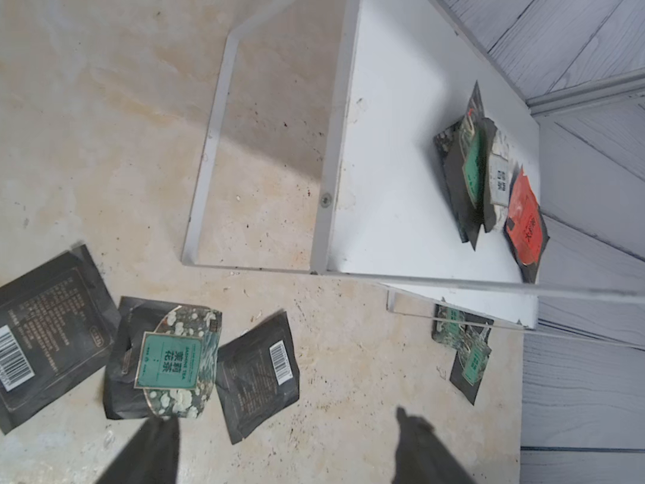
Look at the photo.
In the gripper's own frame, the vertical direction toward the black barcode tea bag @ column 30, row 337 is down.
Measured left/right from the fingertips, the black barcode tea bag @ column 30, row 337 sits 15.5 cm left.
